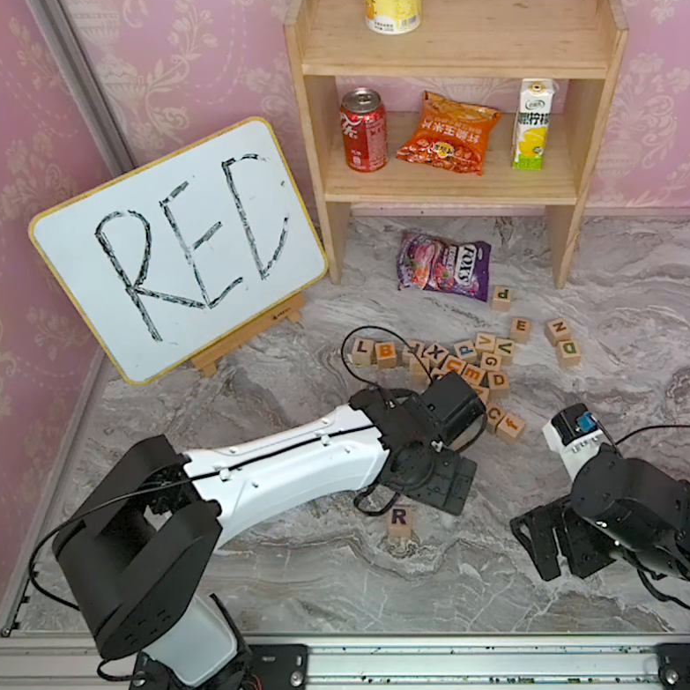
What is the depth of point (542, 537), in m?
0.612
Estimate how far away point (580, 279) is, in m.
1.134
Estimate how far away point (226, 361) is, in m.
1.028
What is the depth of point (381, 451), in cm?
57.7
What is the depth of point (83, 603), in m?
0.449
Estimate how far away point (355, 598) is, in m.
0.813
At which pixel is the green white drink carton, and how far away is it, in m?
(532, 122), 0.924 m
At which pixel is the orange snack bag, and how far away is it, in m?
(455, 134), 0.988 m
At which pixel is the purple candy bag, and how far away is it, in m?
(425, 261), 1.110 m
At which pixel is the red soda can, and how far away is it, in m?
(363, 119), 0.909 m
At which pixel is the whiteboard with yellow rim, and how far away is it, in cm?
(173, 256), 91.4 cm
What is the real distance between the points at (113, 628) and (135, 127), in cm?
89.2
